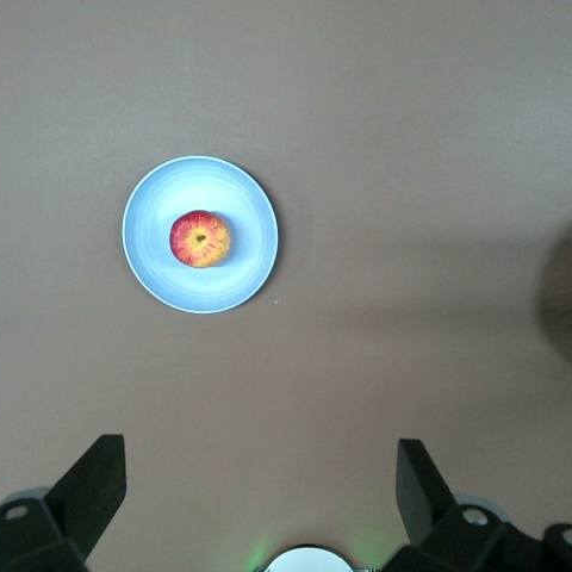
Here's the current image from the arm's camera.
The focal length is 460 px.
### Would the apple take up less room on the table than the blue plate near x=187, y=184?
yes

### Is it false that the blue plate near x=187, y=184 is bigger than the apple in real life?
no

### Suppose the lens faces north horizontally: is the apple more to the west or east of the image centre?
west

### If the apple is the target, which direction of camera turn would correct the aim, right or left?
left

